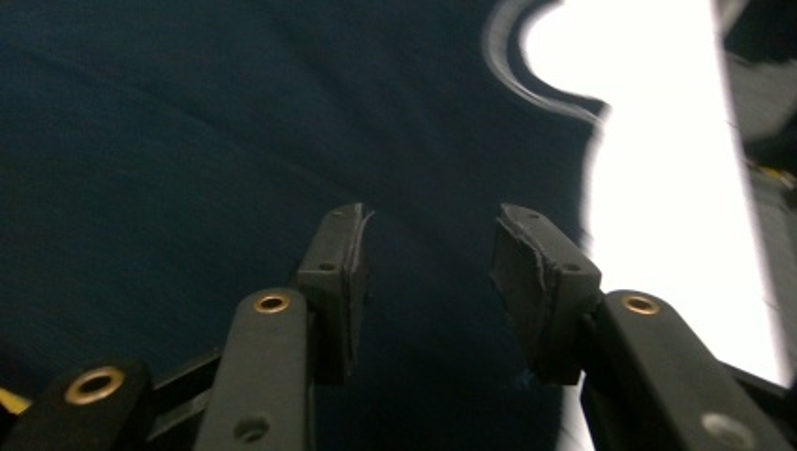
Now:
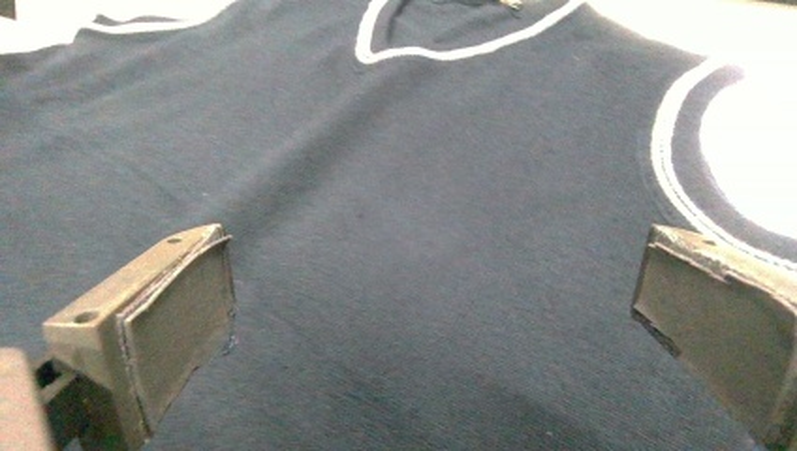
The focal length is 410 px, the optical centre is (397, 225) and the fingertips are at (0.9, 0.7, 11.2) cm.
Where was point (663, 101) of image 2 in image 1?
[497, 15]
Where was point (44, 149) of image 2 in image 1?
out of view
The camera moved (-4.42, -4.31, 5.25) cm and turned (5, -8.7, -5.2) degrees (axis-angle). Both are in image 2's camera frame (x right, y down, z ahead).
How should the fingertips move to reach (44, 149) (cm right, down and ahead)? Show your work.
Same point in image 1: out of view, so can't triangulate
Depth: about 21.9 cm
Right of the camera: about -19.1 cm
Down from the camera: about -4.1 cm
Offset = (right, down, depth) - fingertips = (-19.1, -4.1, 21.9) - (0.9, 0.7, 11.2) = (-20.0, -4.8, 10.7) cm
Is that point where the fingertips would close? no
